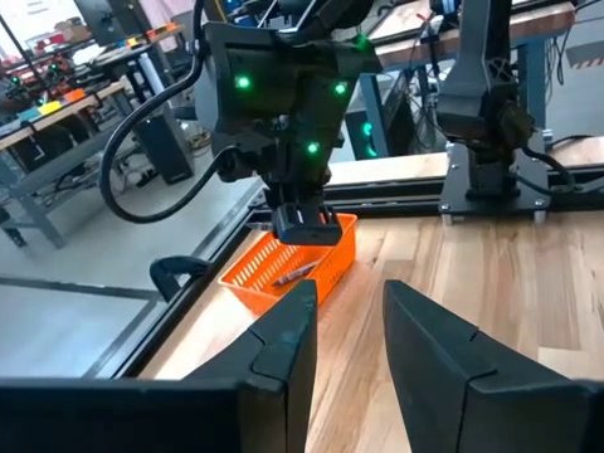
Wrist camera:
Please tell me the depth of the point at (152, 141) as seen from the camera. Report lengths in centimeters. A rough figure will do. 349 cm, roughly.
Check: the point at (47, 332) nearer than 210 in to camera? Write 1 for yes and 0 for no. 1
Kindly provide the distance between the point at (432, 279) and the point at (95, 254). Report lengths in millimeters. That's roughly 3003 mm.
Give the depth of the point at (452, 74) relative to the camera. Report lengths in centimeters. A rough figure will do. Maybe 45 cm.
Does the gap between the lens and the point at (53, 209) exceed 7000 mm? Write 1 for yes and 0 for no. 0
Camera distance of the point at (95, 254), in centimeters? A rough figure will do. Estimated at 297 cm.
